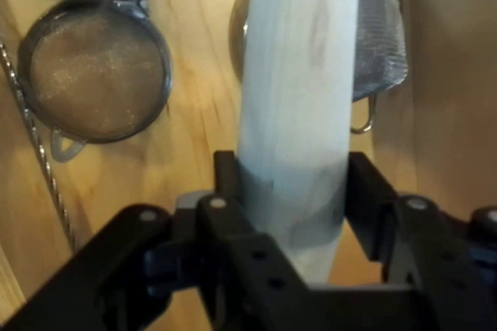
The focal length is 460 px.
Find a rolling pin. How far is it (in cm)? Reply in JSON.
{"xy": [301, 59], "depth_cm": 14.1}
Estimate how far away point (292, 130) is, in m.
0.14
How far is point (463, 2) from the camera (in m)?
0.25
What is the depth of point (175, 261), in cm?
11.7
